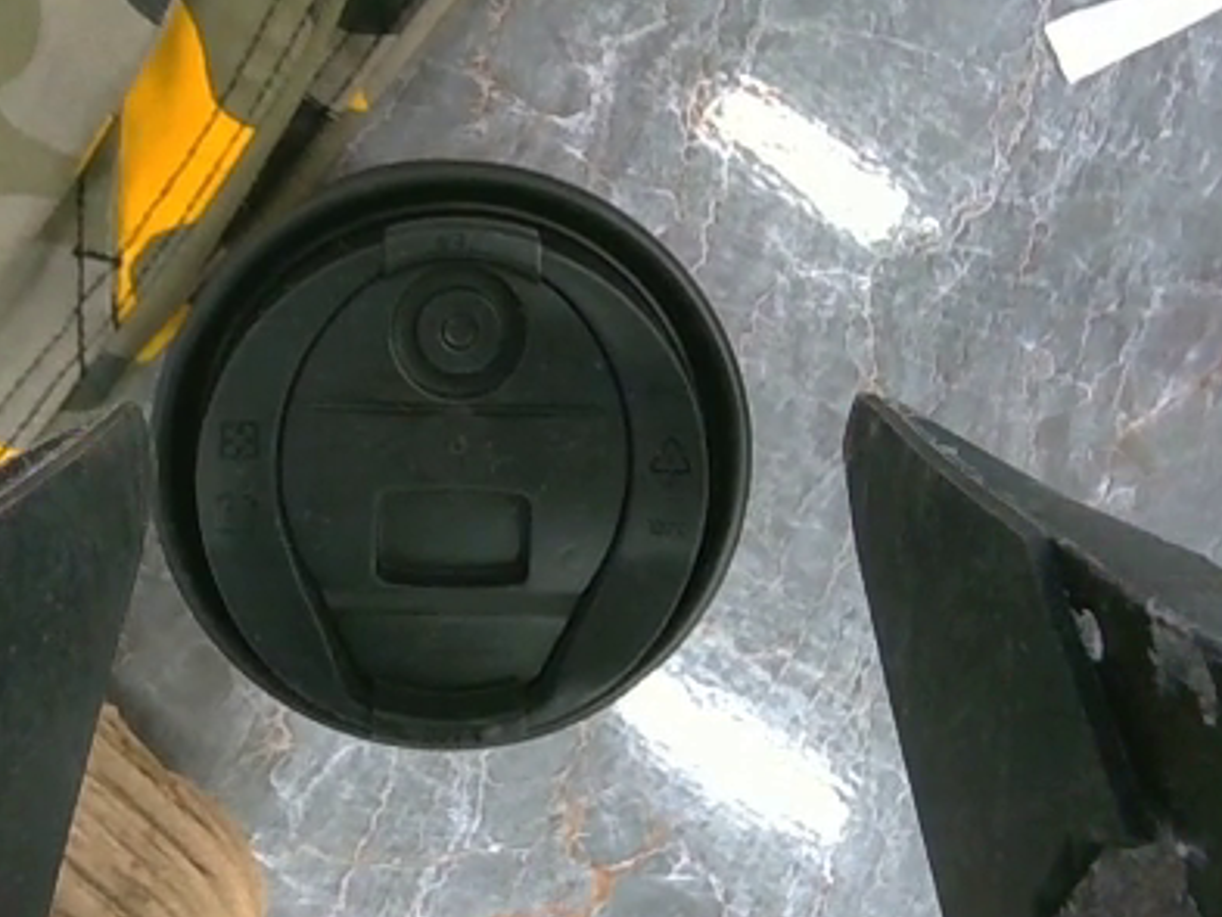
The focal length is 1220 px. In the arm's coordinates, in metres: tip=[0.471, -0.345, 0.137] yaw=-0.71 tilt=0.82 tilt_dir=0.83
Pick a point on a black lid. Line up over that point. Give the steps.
Black lid: at (452, 452)
Going straight down, the gripper lands at: (494, 406)
Offset right in the picture ≈ -0.005 m
Offset up in the picture ≈ -0.006 m
Picture right, in the arm's axes = (cos(yaw), sin(yaw)) = (cos(-0.71), sin(-0.71)) = (0.758, -0.652)
Picture up, in the arm's axes = (-sin(yaw), cos(yaw)) = (0.652, 0.758)
Move = offset right × picture right + offset up × picture up = -0.005 × (0.758, -0.652) + (-0.006) × (0.652, 0.758) = (-0.008, -0.001) m
Target = tip + move = (0.471, -0.345) + (-0.008, -0.001) = (0.463, -0.346) m
Distance to move = √((-0.008)² + (-0.001)²) = 0.008 m
Lined up already (within 0.02 m)? 0.008 < 0.02, so yes
